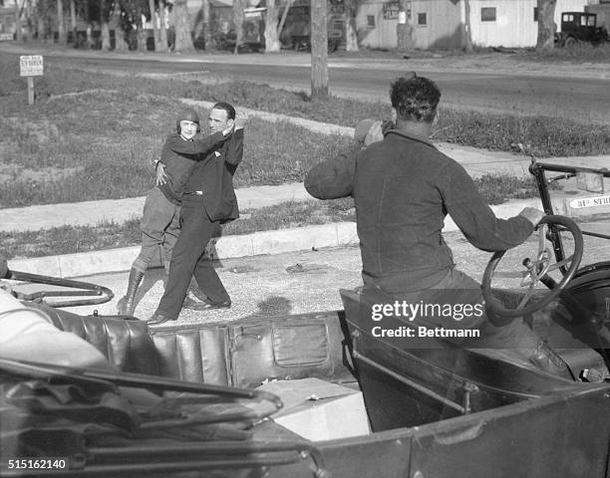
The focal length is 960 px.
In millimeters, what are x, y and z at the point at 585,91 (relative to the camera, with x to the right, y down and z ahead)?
(7428, -3919, 25469)

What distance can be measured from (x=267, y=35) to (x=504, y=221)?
55916mm

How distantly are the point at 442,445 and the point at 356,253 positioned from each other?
20.8ft

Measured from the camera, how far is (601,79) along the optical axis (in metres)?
29.6

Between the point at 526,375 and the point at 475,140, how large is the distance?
1324 cm

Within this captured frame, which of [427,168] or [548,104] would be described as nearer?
[427,168]

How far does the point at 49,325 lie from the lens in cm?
320

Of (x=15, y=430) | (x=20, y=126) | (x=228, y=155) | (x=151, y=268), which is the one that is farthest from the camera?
(x=20, y=126)

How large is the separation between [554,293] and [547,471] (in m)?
0.78

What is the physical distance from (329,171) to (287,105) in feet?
59.3

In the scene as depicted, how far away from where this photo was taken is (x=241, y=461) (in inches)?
118

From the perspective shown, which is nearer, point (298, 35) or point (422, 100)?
point (422, 100)

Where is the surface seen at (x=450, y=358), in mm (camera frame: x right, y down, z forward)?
(617, 507, 4094)

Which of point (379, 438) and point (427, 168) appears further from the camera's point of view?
point (427, 168)

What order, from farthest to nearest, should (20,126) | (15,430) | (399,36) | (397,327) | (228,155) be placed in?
1. (399,36)
2. (20,126)
3. (228,155)
4. (397,327)
5. (15,430)

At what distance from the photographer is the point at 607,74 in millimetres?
30781

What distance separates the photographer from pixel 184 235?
7312 mm

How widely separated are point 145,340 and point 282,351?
2.24 feet

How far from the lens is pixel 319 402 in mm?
4320

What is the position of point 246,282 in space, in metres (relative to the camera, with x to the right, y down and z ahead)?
(-0.53, 0.39, 8.66)

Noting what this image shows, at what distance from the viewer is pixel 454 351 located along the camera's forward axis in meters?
4.09

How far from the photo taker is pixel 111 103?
22.5 meters

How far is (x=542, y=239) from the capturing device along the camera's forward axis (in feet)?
15.5
